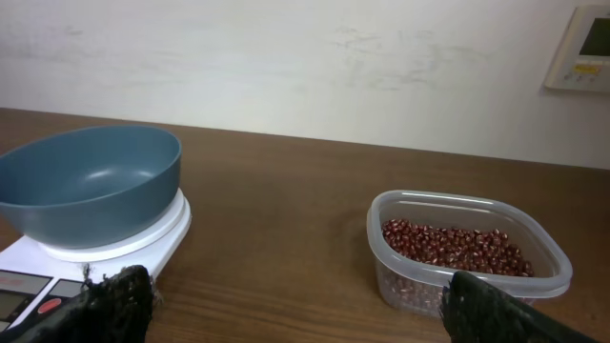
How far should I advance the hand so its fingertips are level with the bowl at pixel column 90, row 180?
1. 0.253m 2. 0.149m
1
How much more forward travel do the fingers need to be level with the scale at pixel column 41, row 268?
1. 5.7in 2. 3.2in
1
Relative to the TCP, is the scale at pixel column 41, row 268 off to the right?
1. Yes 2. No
2
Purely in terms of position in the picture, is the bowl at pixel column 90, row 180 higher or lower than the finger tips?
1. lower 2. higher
2
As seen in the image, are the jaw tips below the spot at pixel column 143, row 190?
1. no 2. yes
2
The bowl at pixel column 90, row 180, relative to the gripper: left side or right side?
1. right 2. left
2
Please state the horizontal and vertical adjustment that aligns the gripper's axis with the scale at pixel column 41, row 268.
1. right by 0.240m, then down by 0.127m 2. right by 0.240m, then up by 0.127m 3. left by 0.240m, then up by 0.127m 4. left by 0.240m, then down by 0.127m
4
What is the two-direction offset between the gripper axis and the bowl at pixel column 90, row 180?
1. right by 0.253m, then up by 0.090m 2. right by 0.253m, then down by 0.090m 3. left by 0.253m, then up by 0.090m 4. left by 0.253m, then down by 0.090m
4
